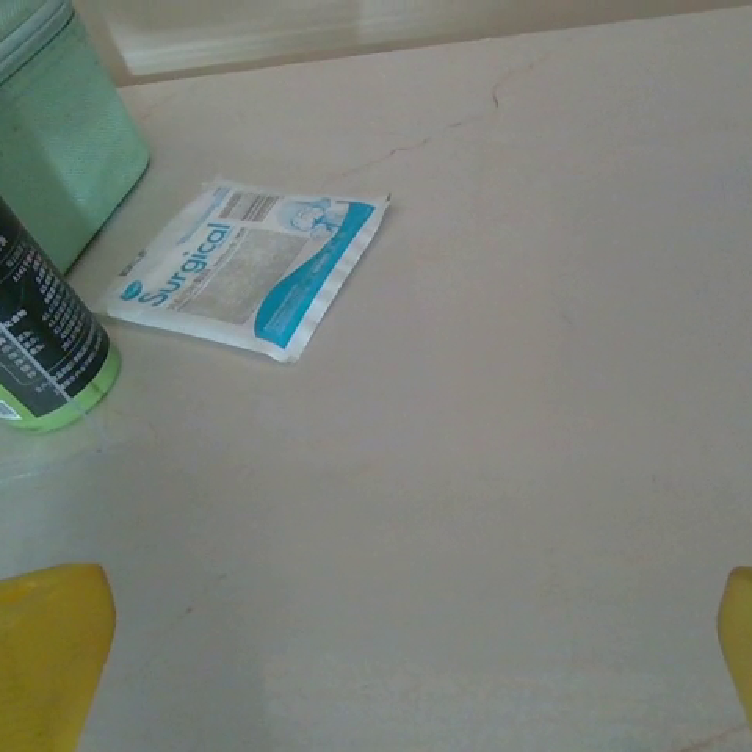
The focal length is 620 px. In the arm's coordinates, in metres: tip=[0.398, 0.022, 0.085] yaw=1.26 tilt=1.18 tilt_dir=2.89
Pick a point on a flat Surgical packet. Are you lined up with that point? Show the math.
Flat Surgical packet: pixel (246, 267)
Spot straight below the gripper: (456, 707)
Gap right in the picture ≈ -0.082 m
Gap up in the picture ≈ 0.169 m
Picture right, in the arm's axes = (cos(yaw), sin(yaw)) = (cos(1.26), sin(1.26)) = (0.306, 0.952)
Picture up, in the arm's axes = (-sin(yaw), cos(yaw)) = (-0.952, 0.306)
Move = gap right * picture right + gap up * picture up = -0.082 * (0.306, 0.952) + 0.169 * (-0.952, 0.306) = (-0.186, -0.026) m
New position = tip + move = (0.398, 0.022) + (-0.186, -0.026) = (0.212, -0.004) m
Distance to move = sqrt((-0.186)^2 + (-0.026)^2) = 0.188 m
Lined up (within 0.02 m)? 0.188 >= 0.02, so no
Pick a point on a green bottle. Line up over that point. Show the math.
Green bottle: pixel (3, 306)
Spot straight below the gripper: (456, 707)
Gap right in the picture ≈ -0.133 m
Gap up in the picture ≈ 0.103 m
Picture right, in the arm's axes = (cos(yaw), sin(yaw)) = (cos(1.26), sin(1.26)) = (0.306, 0.952)
Picture up, in the arm's axes = (-sin(yaw), cos(yaw)) = (-0.952, 0.306)
Move = gap right * picture right + gap up * picture up = -0.133 * (0.306, 0.952) + 0.103 * (-0.952, 0.306) = (-0.139, -0.095) m
New position = tip + move = (0.398, 0.022) + (-0.139, -0.095) = (0.259, -0.073) m
Distance to move = sqrt((-0.139)^2 + (-0.095)^2) = 0.168 m
Lined up before the move (within 0.02 m)? 0.168 >= 0.02, so no
